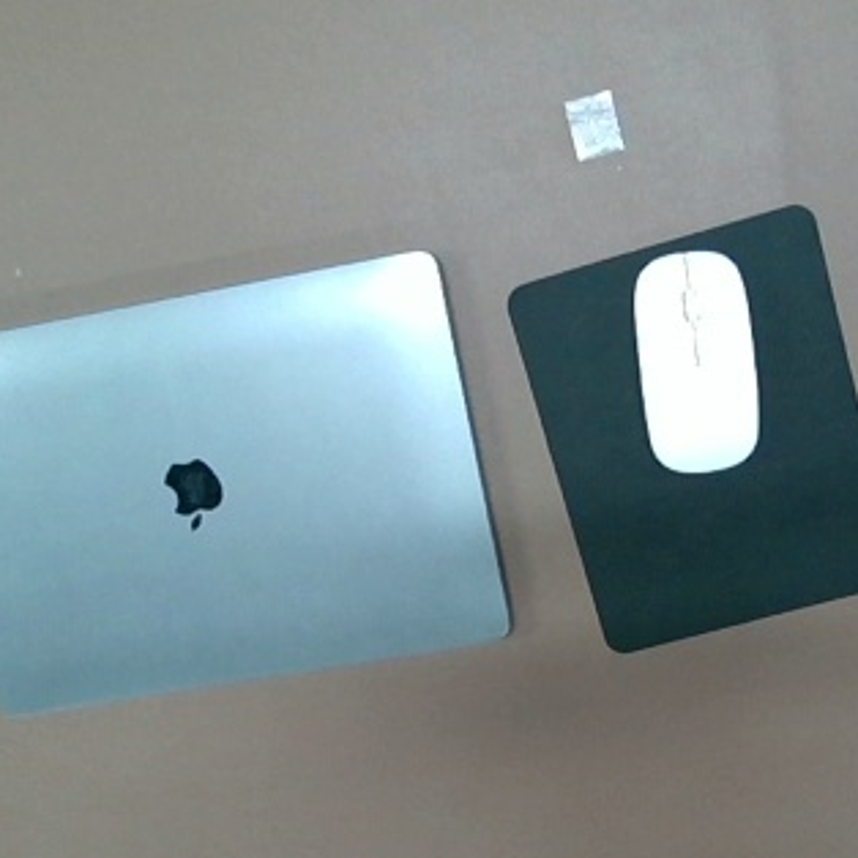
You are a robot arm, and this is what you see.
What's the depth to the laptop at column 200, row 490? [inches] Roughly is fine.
~22 in

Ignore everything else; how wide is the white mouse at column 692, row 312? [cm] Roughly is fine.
~6 cm

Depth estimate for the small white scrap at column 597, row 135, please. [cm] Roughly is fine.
~53 cm

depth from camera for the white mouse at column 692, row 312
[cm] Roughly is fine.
~55 cm

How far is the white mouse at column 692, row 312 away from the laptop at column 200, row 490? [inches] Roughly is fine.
~11 in

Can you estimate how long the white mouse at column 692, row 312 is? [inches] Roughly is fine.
~5 in

